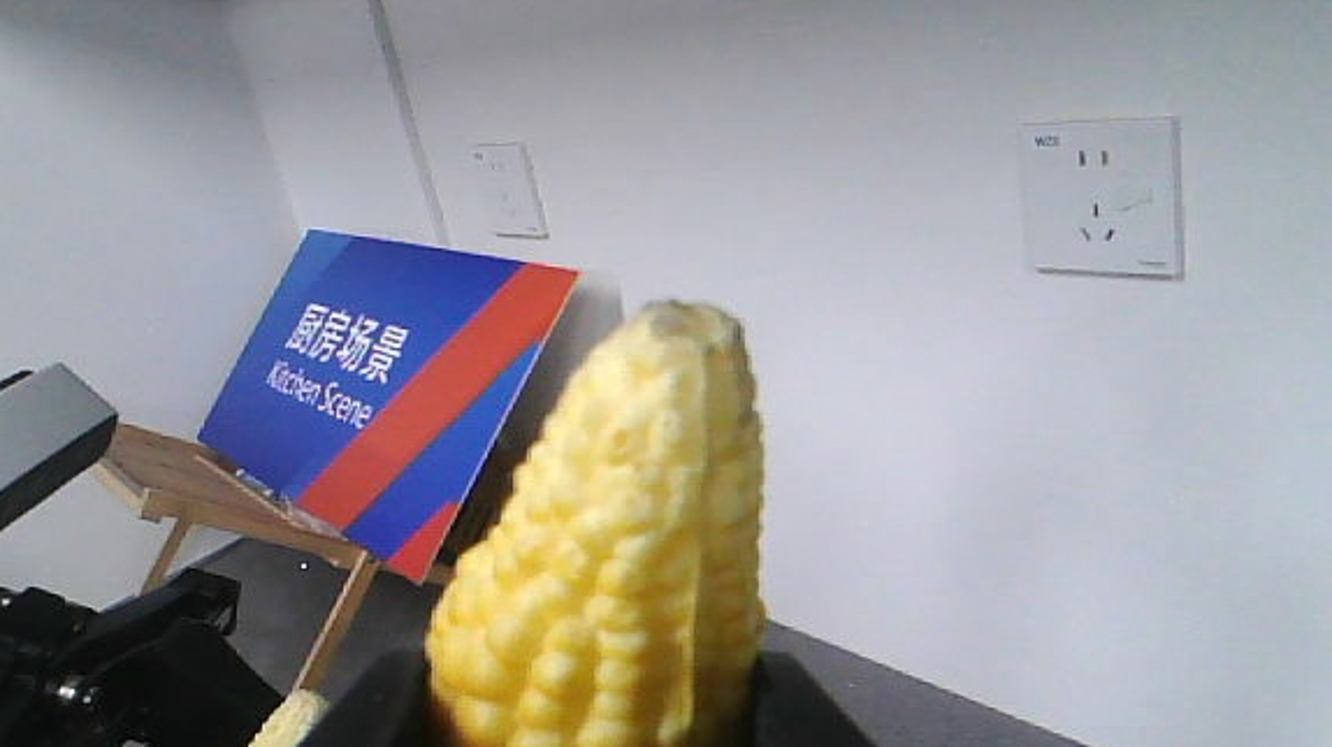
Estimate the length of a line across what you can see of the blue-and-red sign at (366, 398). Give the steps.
Physical span ≈ 28.8 cm
Opposite edges: (309, 510), (443, 250)
Span in pixels = √((443 - 309)² + (510 - 250)²) = 292 px
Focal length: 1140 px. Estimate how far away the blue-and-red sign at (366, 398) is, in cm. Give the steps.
Depth = focal length × physical span / span in pixels = 1140 × 28.8 / 292 = 112.4 cm
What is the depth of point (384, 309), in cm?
118.1
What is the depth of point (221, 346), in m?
1.408
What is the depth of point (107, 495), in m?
1.350
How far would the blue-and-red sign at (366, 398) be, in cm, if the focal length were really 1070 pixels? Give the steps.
Depth = focal length × physical span / span in pixels = 1070 × 28.8 / 292 = 105.5 cm
